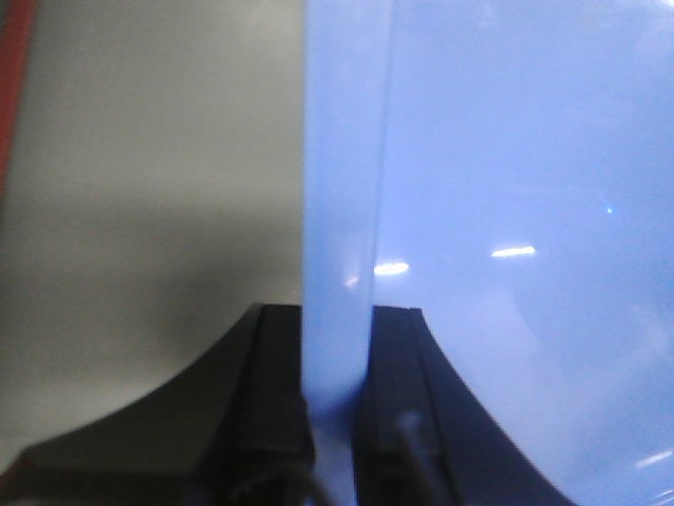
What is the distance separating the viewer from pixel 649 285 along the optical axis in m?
0.207

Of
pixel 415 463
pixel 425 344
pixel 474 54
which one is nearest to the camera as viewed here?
pixel 415 463

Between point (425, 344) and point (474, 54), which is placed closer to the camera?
point (425, 344)

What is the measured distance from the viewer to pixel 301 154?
0.885 feet

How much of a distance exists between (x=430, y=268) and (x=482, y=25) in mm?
98

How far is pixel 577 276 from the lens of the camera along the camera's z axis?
0.205 metres

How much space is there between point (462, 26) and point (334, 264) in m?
0.160

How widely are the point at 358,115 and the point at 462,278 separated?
0.471 ft

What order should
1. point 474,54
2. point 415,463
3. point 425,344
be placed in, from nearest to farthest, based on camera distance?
point 415,463 → point 425,344 → point 474,54

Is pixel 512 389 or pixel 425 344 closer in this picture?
pixel 425 344

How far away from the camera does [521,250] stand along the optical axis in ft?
0.679

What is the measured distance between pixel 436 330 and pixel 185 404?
5.95 inches

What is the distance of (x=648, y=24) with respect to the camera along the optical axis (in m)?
0.194

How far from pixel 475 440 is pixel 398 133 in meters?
0.155

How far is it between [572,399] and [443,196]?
94mm

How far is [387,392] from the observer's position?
8.2 centimetres

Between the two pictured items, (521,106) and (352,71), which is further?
(521,106)

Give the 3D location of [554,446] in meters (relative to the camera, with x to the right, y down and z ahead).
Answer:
(0.092, 0.087, 0.212)

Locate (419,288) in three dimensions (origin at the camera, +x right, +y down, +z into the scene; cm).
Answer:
(3.9, 2.4, 21.6)

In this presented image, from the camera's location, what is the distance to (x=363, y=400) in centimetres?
8.4

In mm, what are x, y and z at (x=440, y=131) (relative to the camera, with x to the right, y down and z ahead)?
(47, -41, 215)

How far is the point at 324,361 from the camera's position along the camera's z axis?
0.280 feet

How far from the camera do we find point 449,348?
0.207 metres
